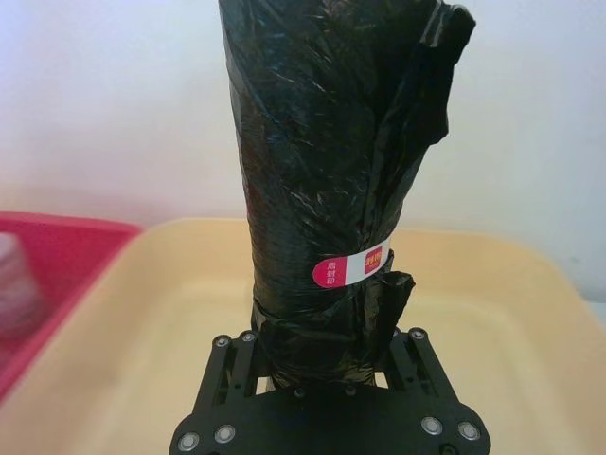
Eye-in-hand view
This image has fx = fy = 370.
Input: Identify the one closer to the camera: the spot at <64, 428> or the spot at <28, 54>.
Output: the spot at <64, 428>
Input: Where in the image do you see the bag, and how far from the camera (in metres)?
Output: <312, 161>, 0.084 meters
